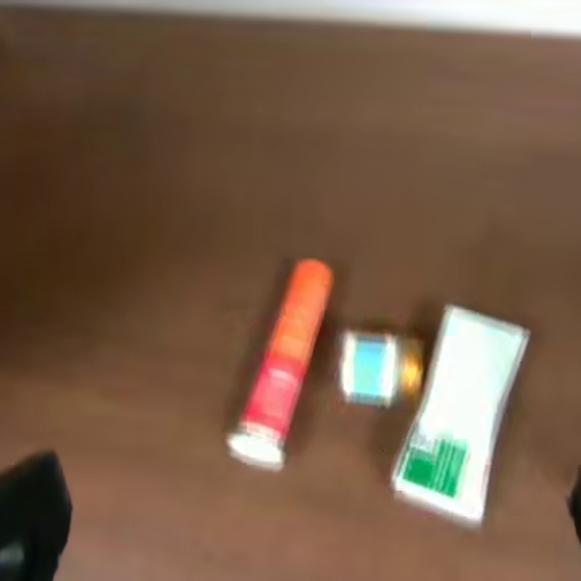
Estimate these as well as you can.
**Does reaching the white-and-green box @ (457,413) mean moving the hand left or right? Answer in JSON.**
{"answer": "right"}

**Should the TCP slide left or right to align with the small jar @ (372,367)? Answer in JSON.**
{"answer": "right"}

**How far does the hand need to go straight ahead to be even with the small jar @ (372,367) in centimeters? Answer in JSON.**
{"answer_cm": 20.1}

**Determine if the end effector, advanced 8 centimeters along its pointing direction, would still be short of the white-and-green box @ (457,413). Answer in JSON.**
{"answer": true}

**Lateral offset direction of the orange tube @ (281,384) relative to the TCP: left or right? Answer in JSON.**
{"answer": "left"}

